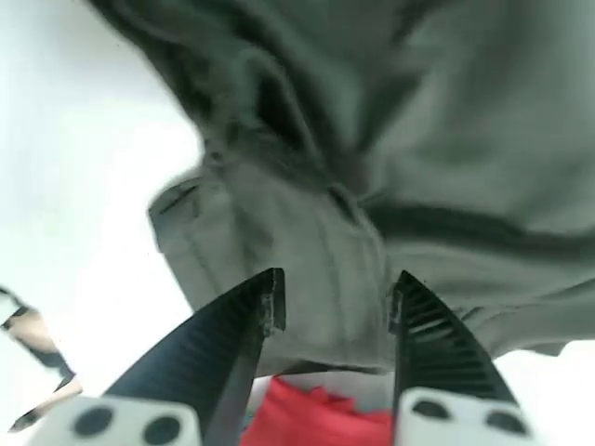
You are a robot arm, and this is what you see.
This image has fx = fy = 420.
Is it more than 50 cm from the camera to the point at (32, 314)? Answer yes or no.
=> No.
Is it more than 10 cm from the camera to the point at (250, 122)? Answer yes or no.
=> Yes.
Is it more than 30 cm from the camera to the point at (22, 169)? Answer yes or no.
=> No.
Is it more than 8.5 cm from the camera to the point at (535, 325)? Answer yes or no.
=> Yes.
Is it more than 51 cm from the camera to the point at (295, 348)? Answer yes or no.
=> No.
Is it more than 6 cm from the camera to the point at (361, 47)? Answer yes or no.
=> Yes.
